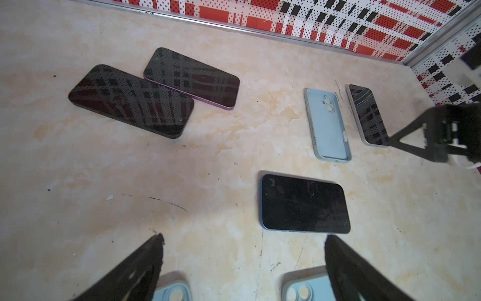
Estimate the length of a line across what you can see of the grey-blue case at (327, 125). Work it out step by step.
Real span ≈ 15.2 cm
Edge pixels: (321, 90), (334, 161)
Apparent span = √((334 − 321)² + (161 − 90)²) = 72 px
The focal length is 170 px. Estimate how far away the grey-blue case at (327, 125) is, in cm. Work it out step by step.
Distance = focal length × real span / apparent span = 170 × 15.2 / 72 = 35.9 cm
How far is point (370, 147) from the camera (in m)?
0.35
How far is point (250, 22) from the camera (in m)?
0.43
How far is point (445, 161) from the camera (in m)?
0.21
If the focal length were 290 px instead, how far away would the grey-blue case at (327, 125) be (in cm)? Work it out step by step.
Distance = focal length × real span / apparent span = 290 × 15.2 / 72 = 61.2 cm
